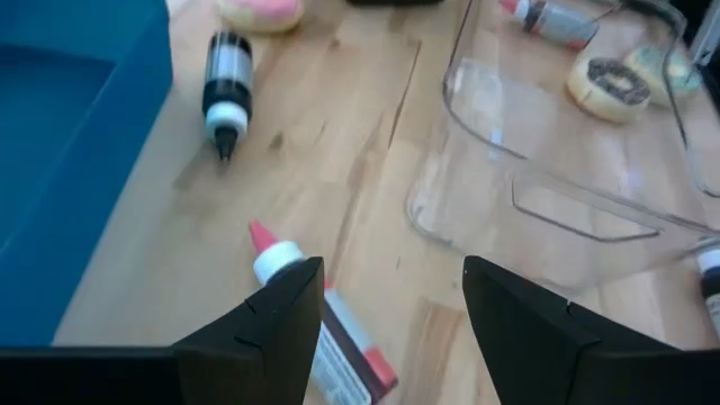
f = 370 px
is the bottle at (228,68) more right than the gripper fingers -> Nope
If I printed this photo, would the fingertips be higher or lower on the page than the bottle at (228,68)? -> Lower
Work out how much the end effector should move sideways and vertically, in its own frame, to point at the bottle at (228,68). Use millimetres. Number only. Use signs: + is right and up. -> [-109, 60]
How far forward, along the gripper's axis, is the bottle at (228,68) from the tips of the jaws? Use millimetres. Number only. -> 187
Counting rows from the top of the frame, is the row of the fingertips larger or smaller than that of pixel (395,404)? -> Smaller
